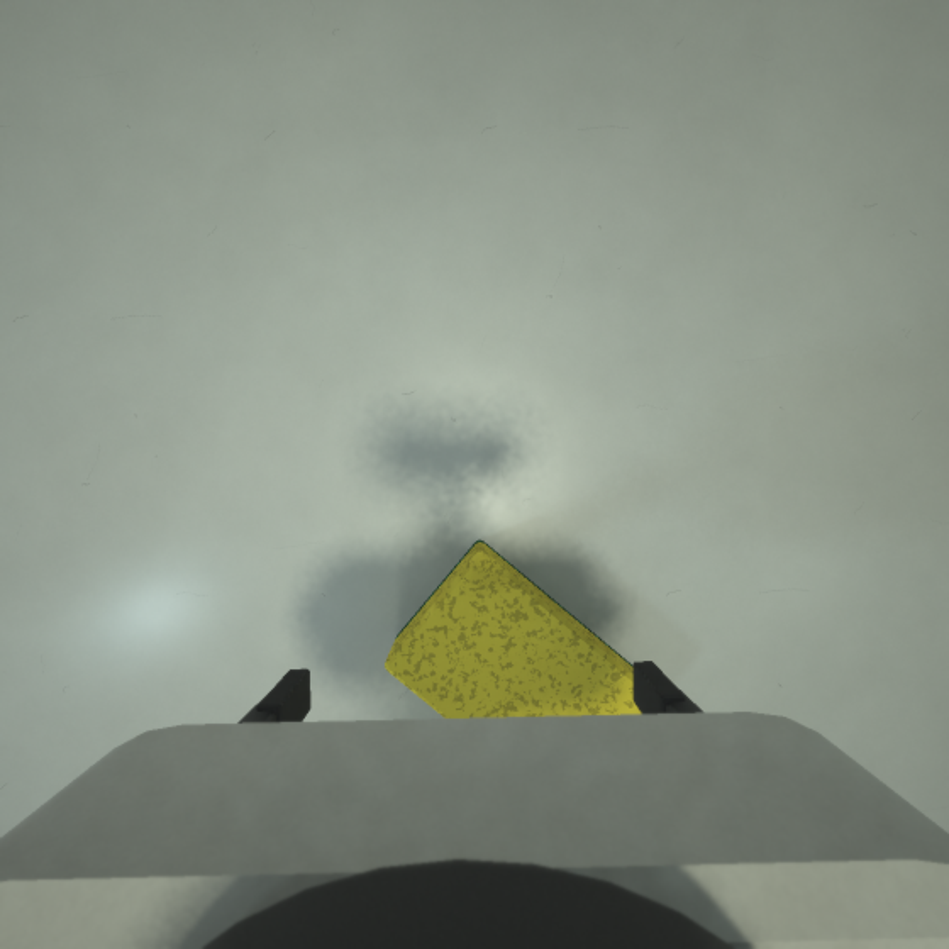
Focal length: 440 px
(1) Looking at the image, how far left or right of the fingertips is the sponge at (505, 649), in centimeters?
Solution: Something like 1.3 centimeters to the right.
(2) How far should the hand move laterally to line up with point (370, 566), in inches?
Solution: 1.9 inches to the left, more or less.
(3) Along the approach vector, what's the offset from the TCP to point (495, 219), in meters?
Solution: 0.081 meters forward.
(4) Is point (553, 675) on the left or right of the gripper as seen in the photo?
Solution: That's right.
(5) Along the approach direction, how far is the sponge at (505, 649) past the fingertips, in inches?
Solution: Approx. 2.0 inches.
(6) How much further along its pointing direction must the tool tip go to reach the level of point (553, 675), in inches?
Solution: 2.0 inches more.
